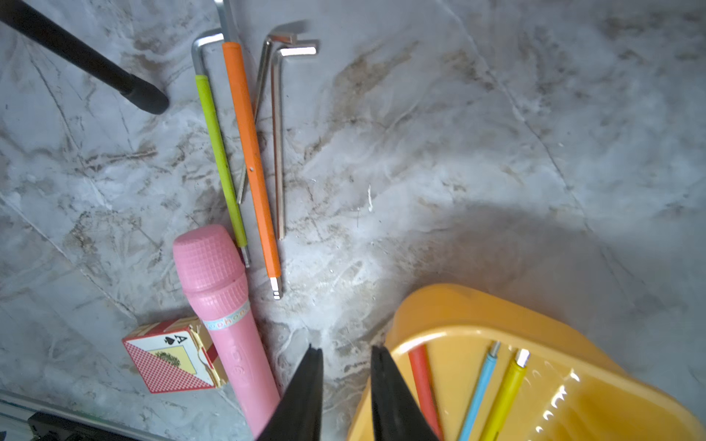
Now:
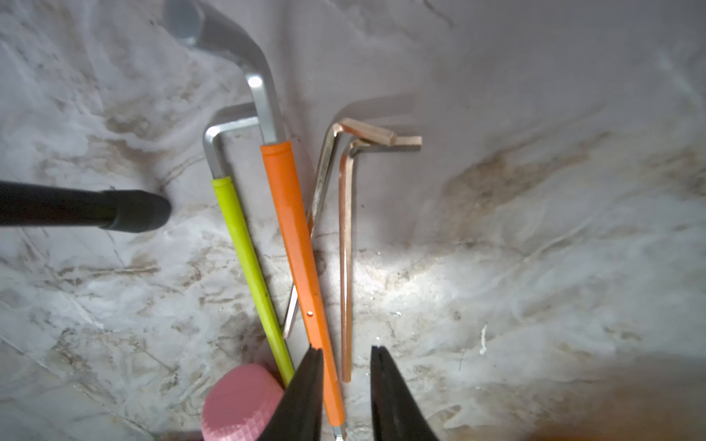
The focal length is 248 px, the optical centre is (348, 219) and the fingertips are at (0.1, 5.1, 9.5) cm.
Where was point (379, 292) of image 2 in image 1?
[301, 162]
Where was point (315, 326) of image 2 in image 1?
[256, 181]
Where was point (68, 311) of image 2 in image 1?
[88, 195]
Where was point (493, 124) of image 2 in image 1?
[356, 37]
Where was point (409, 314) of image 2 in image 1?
[321, 180]
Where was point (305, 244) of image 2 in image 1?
[249, 119]
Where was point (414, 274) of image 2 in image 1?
[321, 146]
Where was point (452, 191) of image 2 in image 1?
[338, 83]
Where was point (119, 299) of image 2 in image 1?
[126, 181]
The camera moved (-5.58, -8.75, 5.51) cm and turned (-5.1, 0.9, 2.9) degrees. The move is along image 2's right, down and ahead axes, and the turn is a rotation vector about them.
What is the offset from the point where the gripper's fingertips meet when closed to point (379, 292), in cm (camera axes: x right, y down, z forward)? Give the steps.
Match in image 1: (301, 162)
Lens distortion: small
Corrected for the turn = (301, 162) rotated by (5.1, -0.9, -2.9) degrees = (292, 141)
Parallax in y = 141 - 292 = -151 px
Pixels from centre = 141 - 219 = -78 px
Depth = (focal length × move down - pixels from centre × move ahead) / parallax = (248 × (-8.75) - (-78) × 5.51) / (-151) = (-2170 - (-429.78)) / (-151) = -1740.22 / (-151) = 11.5 cm
Right of the camera ≈ 1.5 cm
Down from the camera ≈ 3.2 cm
From the fingertips = (right, down, depth) - fingertips = (1.5, 3.2, 11.5) - (0.1, 5.1, 9.5) = (1.4, -1.9, 2.0) cm
Between the fingers? no
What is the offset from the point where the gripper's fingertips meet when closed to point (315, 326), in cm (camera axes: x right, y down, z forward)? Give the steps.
Match in image 1: (256, 181)
Lens distortion: small
Corrected for the turn = (256, 181) rotated by (5.1, -0.9, -2.9) degrees = (248, 163)
Parallax in y = 163 - 326 = -163 px
Pixels from centre = 163 - 219 = -56 px
Depth = (focal length × move down - pixels from centre × move ahead) / parallax = (248 × (-8.75) - (-56) × 5.51) / (-163) = (-2170 - (-308.56)) / (-163) = -1861.44 / (-163) = 11.4 cm
Right of the camera ≈ -1.5 cm
Down from the camera ≈ 4.6 cm
From the fingertips = (right, down, depth) - fingertips = (-1.5, 4.6, 11.4) - (0.1, 5.1, 9.5) = (-1.6, -0.5, 1.9) cm
Between the fingers? no
